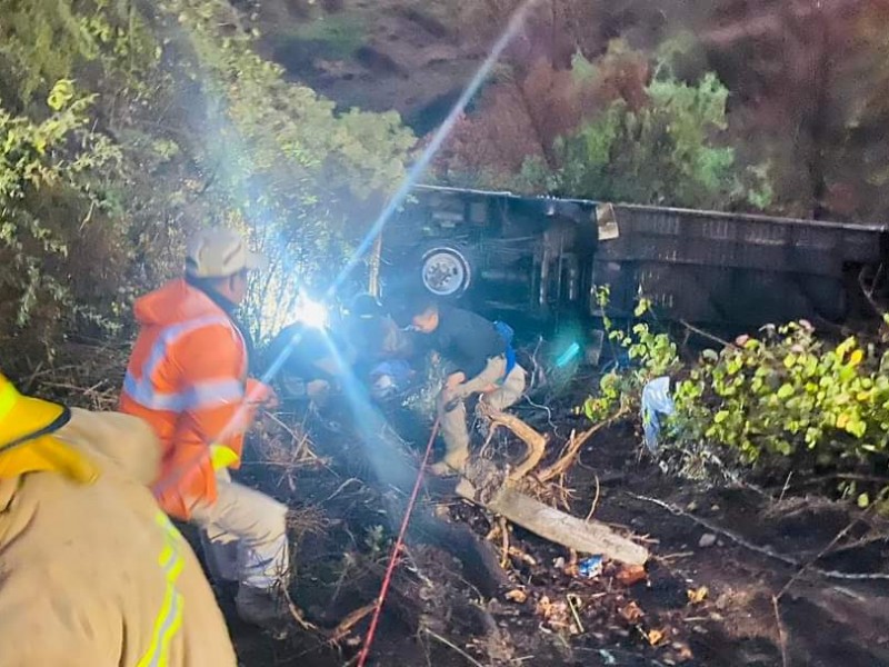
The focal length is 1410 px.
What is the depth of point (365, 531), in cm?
489.2
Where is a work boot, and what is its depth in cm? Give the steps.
Position in the image: (263, 609)
Endpoints: (238, 591), (291, 628)
Size in pixels = sqrt((291 - 238)^2 + (628 - 591)^2) = 65 px
Actual size ≈ 21.9 cm
Depth = focal length * actual size / size in pixels = 1410 * 21.9 / 65 = 475.1 cm
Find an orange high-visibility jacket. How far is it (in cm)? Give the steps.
Position in the image: (187, 388)
Endpoints: (180, 279), (189, 515)
Size in pixels = sqrt((189 - 180)^2 + (515 - 279)^2) = 236 px
Actual size ≈ 80.6 cm
Depth = focal length * actual size / size in pixels = 1410 * 80.6 / 236 = 481.6 cm
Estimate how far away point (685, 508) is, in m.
4.791
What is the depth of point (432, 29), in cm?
536.0
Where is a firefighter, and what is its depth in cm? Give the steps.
Position in the image: (210, 419)
Endpoints: (190, 239), (247, 619)
Size in pixels = sqrt((247 - 190)^2 + (619 - 239)^2) = 384 px
Actual size ≈ 132.0 cm
Depth = focal length * actual size / size in pixels = 1410 * 132.0 / 384 = 484.7 cm
